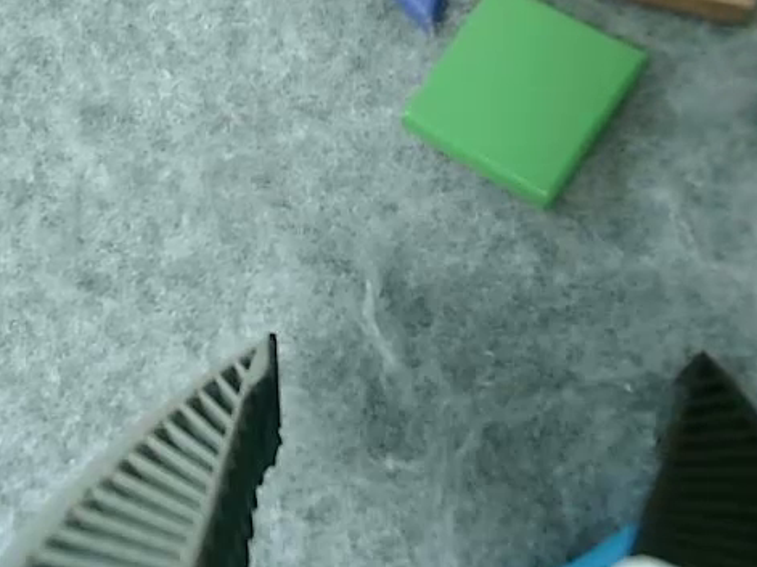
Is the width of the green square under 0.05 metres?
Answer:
yes
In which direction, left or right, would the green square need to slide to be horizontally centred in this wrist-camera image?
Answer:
left
